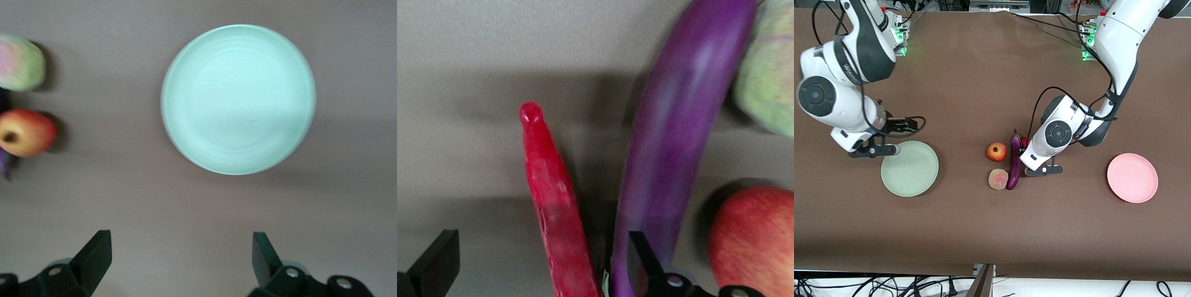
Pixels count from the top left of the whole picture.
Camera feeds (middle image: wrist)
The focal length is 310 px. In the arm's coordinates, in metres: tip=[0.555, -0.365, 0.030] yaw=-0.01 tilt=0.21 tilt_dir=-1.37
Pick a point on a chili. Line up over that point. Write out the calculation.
Chili: at (557, 227)
Going straight down, the gripper lands at: (544, 220)
Error right in the image ≈ 0.007 m
Error up in the image ≈ -0.006 m
Image right, in the arm's axes = (cos(yaw), sin(yaw)) = (cos(-0.01), sin(-0.01)) = (1.000, -0.010)
Image up, in the arm's axes = (-sin(yaw), cos(yaw)) = (0.010, 1.000)
Move = error right × image right + error up × image up = 0.007 × (1.000, -0.010) + (-0.006) × (0.010, 1.000) = (0.007, -0.006) m
New position = tip + move = (0.555, -0.365) + (0.007, -0.006) = (0.562, -0.371) m
Length of the move = √(0.007² + (-0.006)²) = 0.009 m
Lined up before moving (within 0.02 m)? 0.009 < 0.02, so yes
